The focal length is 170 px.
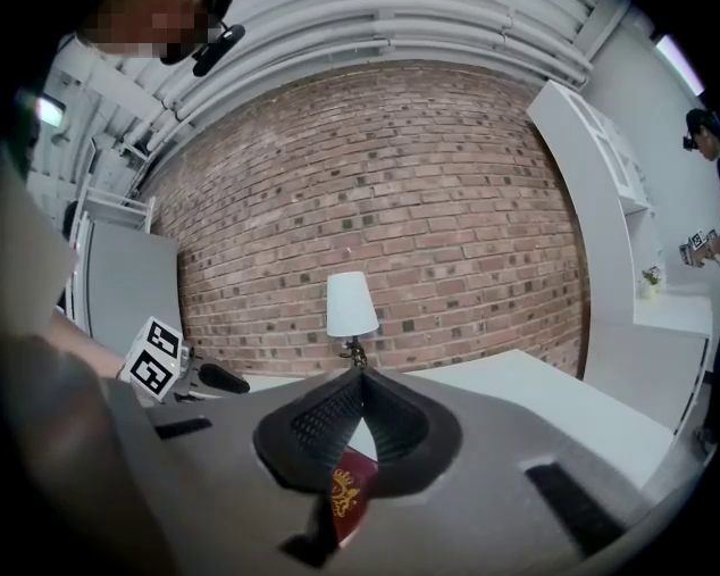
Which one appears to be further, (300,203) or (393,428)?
(300,203)

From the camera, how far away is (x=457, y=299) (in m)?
0.575

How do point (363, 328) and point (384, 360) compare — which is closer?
point (363, 328)

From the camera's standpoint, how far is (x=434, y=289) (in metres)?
0.586

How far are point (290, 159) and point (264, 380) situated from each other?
1003 mm

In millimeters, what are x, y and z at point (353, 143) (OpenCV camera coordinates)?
(-30, -633, 615)

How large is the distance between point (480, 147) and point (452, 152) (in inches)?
6.55

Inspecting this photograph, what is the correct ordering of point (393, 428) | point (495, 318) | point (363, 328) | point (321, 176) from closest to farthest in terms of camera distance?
point (393, 428) < point (363, 328) < point (495, 318) < point (321, 176)

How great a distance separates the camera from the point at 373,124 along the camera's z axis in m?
0.603

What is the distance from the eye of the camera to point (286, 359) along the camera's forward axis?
2.178 ft

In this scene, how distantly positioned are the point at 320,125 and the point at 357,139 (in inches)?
8.96

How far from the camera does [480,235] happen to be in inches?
21.92

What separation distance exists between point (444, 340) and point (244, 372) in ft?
2.963

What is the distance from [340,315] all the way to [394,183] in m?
0.536

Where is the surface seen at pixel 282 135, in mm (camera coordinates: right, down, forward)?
(-409, -787, 663)

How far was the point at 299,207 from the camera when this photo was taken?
0.649 metres

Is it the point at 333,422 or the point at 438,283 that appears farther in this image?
the point at 438,283

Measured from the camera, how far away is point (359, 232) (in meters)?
0.618

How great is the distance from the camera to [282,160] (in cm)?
66.1

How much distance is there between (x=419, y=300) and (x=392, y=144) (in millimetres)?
662

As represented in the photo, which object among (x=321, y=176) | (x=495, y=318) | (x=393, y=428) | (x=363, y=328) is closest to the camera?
(x=393, y=428)

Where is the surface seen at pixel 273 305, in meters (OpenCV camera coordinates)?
(-0.361, 0.072, 0.668)

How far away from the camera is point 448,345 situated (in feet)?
1.903
